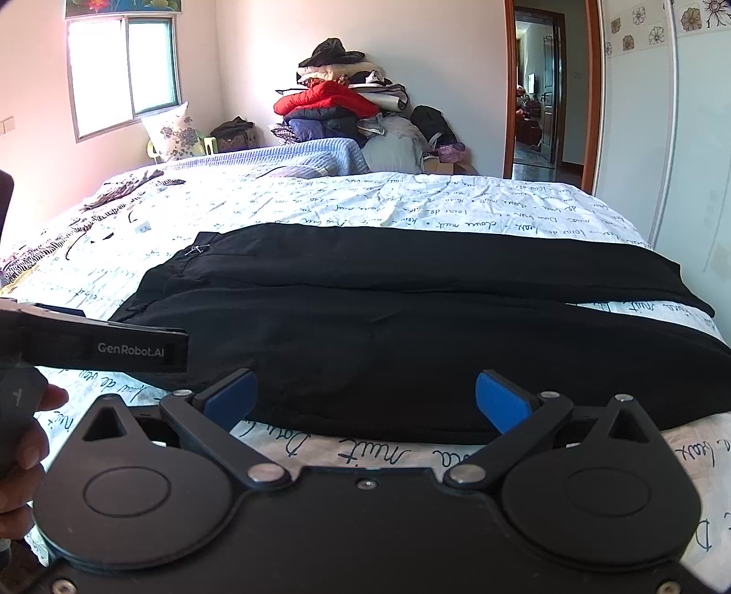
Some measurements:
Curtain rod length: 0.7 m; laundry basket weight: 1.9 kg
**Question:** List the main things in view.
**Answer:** Bed, black pants, window, doorway, pile of folded bedding and clothes, gripper

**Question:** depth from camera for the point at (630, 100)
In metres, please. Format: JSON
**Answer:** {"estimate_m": 0.85}

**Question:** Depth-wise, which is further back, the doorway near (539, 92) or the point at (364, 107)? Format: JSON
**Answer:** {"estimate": "doorway near (539, 92)"}

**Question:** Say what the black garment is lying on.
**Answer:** The black garment is lying on a bed covered with a white sheet with writing on it.

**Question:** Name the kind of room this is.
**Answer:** A bedroom

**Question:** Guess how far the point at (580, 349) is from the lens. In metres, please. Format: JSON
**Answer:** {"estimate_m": 0.23}

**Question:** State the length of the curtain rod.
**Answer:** The curtain rod is 0.7 m long.

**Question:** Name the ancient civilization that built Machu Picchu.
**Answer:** Machu Picchu was built by the Inca civilization.

